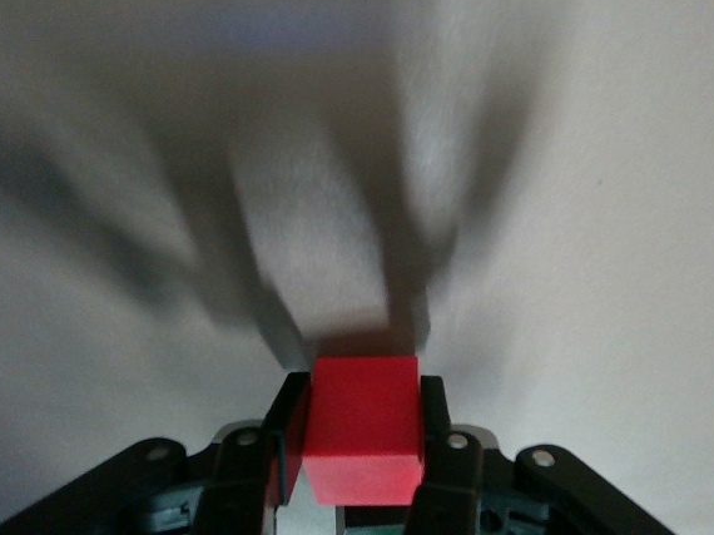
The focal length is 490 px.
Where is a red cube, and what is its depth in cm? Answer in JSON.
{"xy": [363, 440], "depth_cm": 13.3}
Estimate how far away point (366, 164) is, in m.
0.111
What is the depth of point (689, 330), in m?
0.167
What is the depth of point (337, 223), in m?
0.121
